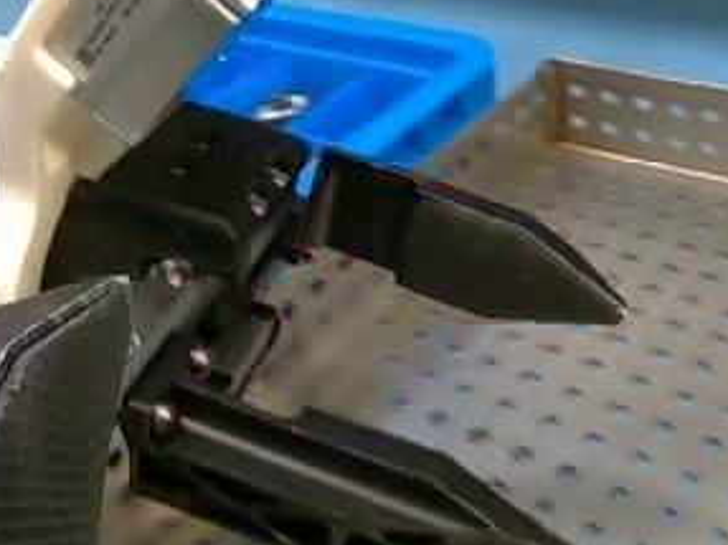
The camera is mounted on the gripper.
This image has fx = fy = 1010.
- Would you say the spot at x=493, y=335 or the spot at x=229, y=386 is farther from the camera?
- The spot at x=493, y=335
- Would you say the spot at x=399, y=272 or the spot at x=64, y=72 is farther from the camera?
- The spot at x=399, y=272
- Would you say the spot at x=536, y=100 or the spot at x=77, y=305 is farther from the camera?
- The spot at x=536, y=100
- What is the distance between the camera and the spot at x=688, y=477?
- Approximately 0.275 m
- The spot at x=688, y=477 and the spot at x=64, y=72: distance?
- Approximately 0.198 m
